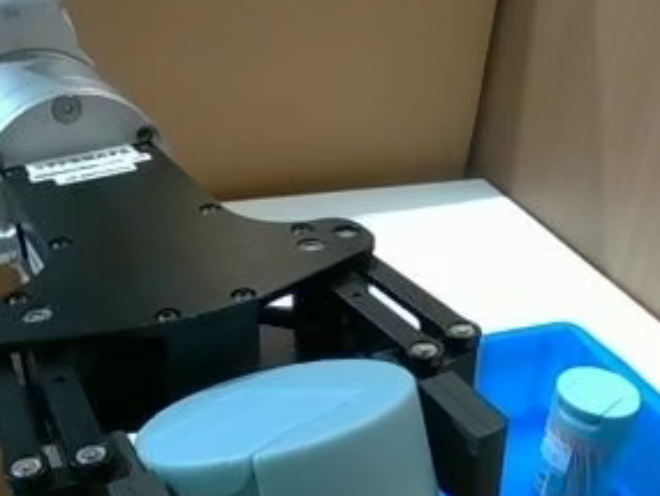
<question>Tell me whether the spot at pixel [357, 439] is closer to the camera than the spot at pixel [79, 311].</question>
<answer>yes</answer>
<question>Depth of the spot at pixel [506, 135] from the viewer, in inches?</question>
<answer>around 37.6 inches</answer>
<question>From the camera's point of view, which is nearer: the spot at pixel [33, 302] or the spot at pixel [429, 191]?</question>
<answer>the spot at pixel [33, 302]</answer>
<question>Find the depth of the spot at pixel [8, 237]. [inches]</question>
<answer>around 8.9 inches</answer>
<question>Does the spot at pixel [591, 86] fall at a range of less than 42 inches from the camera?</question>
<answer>yes</answer>
